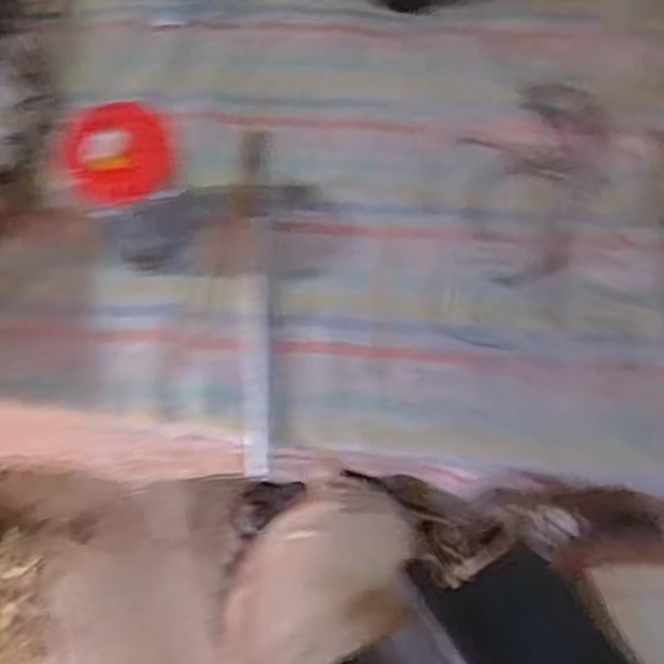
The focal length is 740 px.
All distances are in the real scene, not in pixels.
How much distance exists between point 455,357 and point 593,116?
0.20 m

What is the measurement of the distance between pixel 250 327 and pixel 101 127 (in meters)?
0.15

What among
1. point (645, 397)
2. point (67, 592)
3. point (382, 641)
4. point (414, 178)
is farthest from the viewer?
point (67, 592)

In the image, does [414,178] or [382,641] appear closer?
[382,641]

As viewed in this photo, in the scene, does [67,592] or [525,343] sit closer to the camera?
[525,343]

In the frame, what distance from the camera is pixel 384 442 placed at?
1.458ft

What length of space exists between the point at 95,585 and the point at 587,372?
0.67 m

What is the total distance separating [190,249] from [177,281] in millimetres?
24

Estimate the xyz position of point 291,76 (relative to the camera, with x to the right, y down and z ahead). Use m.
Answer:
(-0.031, -0.190, 0.543)

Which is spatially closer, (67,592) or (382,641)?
(382,641)

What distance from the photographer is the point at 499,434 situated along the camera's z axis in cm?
44.9

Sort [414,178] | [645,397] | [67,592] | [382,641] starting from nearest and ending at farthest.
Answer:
[382,641] → [645,397] → [414,178] → [67,592]

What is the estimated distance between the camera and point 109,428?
1.421ft

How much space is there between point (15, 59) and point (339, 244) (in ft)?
0.93

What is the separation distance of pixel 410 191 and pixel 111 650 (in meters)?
0.67

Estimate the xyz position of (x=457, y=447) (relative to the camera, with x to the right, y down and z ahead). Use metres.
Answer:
(0.071, 0.067, 0.447)

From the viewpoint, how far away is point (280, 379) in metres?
0.44

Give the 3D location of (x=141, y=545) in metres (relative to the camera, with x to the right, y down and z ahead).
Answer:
(-0.240, 0.265, 0.914)

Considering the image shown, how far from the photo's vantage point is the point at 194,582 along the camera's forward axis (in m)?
0.92

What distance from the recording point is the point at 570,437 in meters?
0.45

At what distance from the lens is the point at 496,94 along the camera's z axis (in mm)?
537

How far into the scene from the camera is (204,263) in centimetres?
47.1

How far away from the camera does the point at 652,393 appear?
454 millimetres
